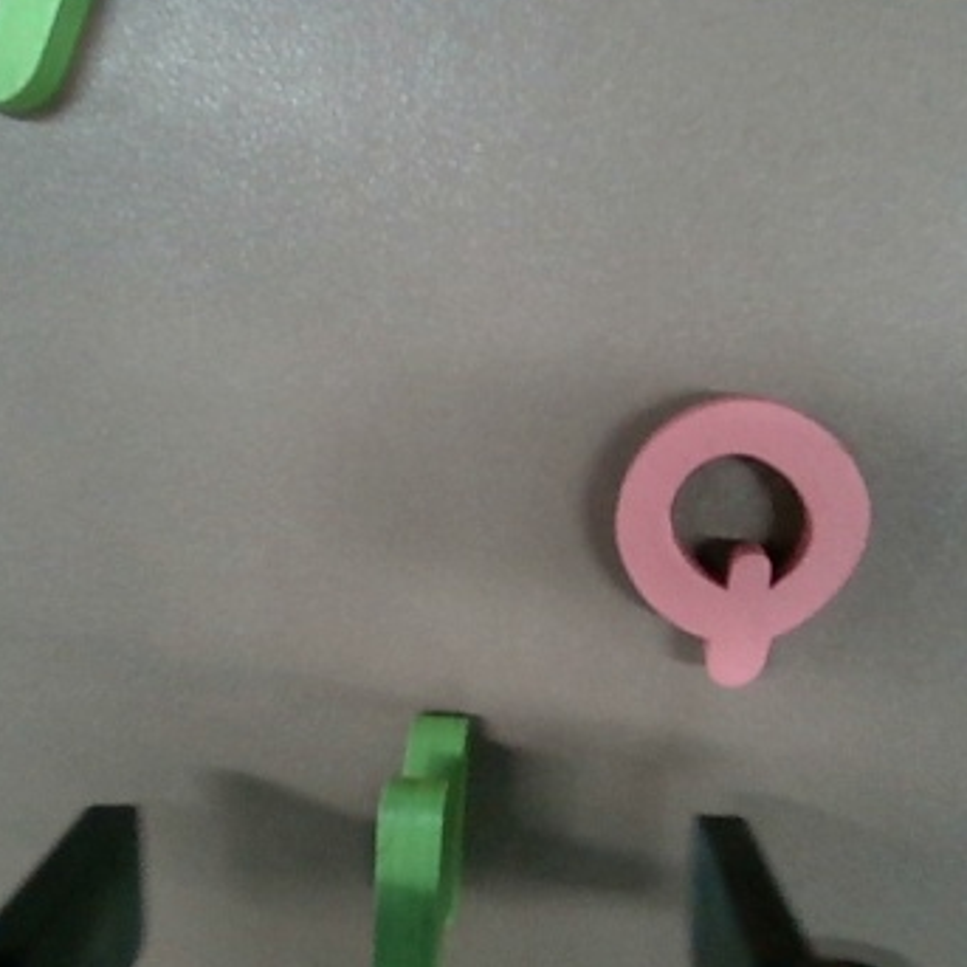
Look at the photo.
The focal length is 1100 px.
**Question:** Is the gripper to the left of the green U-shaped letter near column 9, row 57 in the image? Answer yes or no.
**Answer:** no

